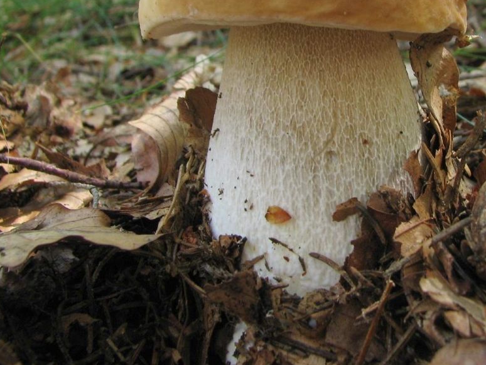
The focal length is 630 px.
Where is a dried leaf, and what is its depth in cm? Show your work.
Location: (161, 136)
Endpoints: (144, 183), (189, 71)
Size in the image = √((189 - 144)² + (183 - 71)²) = 121 px
Actual size ≈ 4.4 cm
Distance from the camera = focal length · actual size / size in the image = 630 · 4.4 / 121 = 22.9 cm
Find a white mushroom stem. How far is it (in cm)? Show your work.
Location: (306, 141)
Endpoints: (268, 274), (338, 30)
Size in the image = √((338 - 268)² + (274 - 30)²) = 254 px
Actual size ≈ 7.3 cm
Distance from the camera = focal length · actual size / size in the image = 630 · 7.3 / 254 = 18.1 cm
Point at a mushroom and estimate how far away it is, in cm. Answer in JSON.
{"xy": [305, 53], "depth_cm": 18.1}
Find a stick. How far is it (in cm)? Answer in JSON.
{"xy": [372, 328], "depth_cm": 15.7}
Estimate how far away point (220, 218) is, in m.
0.188
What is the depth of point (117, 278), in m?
0.184
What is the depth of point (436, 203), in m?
0.181
